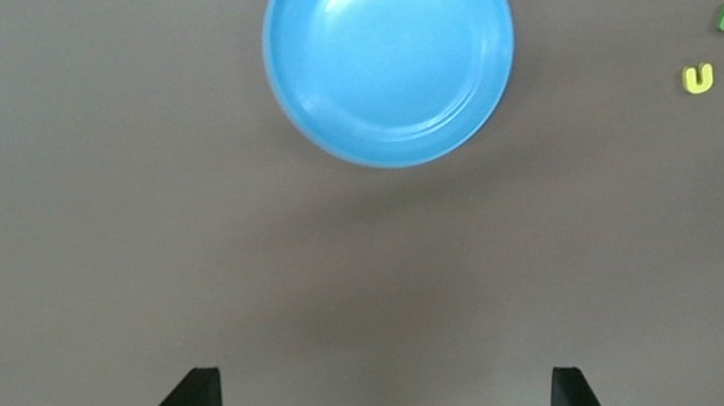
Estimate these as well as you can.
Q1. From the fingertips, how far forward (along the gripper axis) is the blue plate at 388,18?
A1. 30.7 cm

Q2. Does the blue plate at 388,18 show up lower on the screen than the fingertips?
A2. No

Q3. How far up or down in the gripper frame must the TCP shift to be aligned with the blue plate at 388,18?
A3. Up by 15.8 cm

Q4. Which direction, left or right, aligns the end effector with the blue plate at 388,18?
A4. Left

